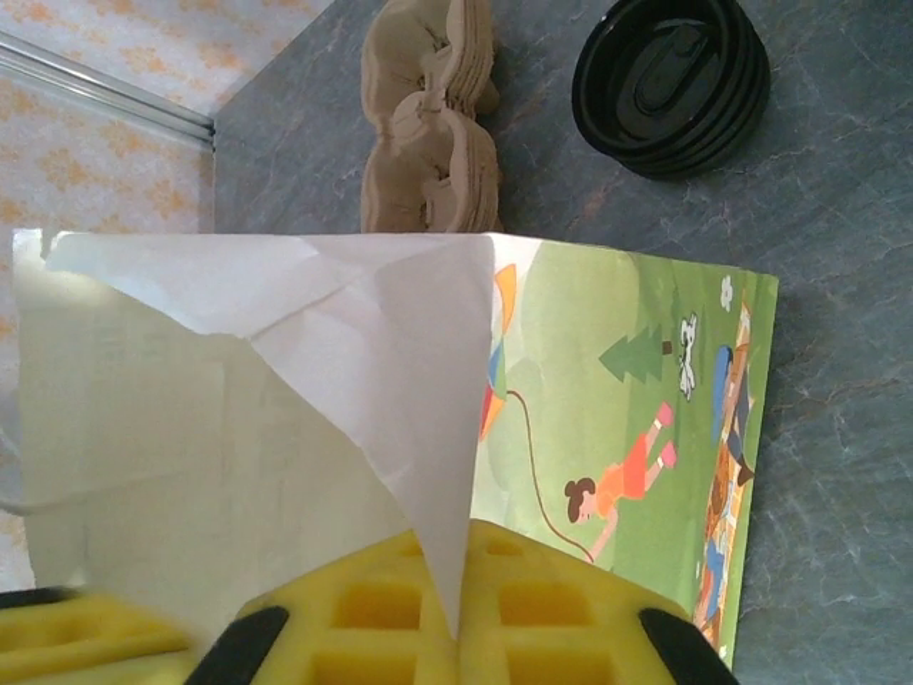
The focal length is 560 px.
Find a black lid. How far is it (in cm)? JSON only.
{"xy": [671, 74], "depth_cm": 28.5}
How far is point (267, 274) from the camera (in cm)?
8.7
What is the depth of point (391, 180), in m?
0.42
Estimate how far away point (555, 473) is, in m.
0.13
